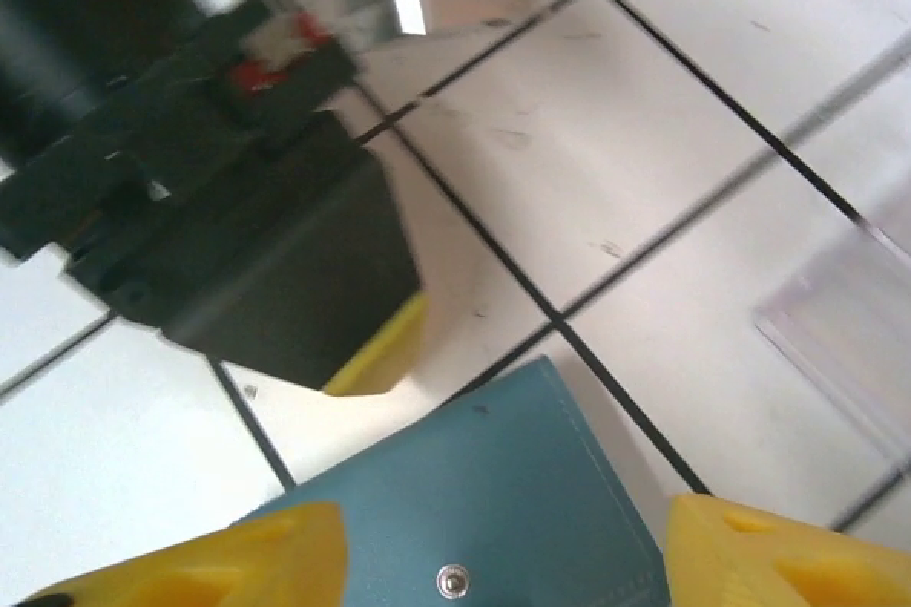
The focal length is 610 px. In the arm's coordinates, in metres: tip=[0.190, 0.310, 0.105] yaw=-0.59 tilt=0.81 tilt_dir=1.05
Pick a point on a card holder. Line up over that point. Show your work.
Card holder: at (476, 517)
Where the gripper would land: (524, 529)
Gap right in the picture ≈ -0.013 m
Gap up in the picture ≈ 0.003 m
Picture right, in the arm's axes = (cos(yaw), sin(yaw)) = (cos(-0.59), sin(-0.59)) = (0.831, -0.556)
Picture up, in the arm's axes = (-sin(yaw), cos(yaw)) = (0.556, 0.831)
Move = gap right × picture right + gap up × picture up = -0.013 × (0.831, -0.556) + 0.003 × (0.556, 0.831) = (-0.009, 0.010) m
New position = tip + move = (0.190, 0.310) + (-0.009, 0.010) = (0.181, 0.320) m
Length of the move = √((-0.009)² + 0.010²) = 0.013 m
Lined up before moving (within 0.02 m)? 0.013 < 0.02, so yes
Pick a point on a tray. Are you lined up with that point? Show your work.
Tray: at (905, 318)
Where the gripper would land: (524, 529)
Gap right in the picture ≈ 0.122 m
Gap up in the picture ≈ 0.061 m
Picture right, in the arm's axes = (cos(yaw), sin(yaw)) = (cos(-0.59), sin(-0.59)) = (0.831, -0.556)
Picture up, in the arm's axes = (-sin(yaw), cos(yaw)) = (0.556, 0.831)
Move = gap right × picture right + gap up × picture up = 0.122 × (0.831, -0.556) + 0.061 × (0.556, 0.831) = (0.135, -0.017) m
New position = tip + move = (0.190, 0.310) + (0.135, -0.017) = (0.325, 0.293) m
Length of the move = √(0.135² + (-0.017)²) = 0.136 m
Lined up (within 0.02 m)? 0.136 ≥ 0.02, so no
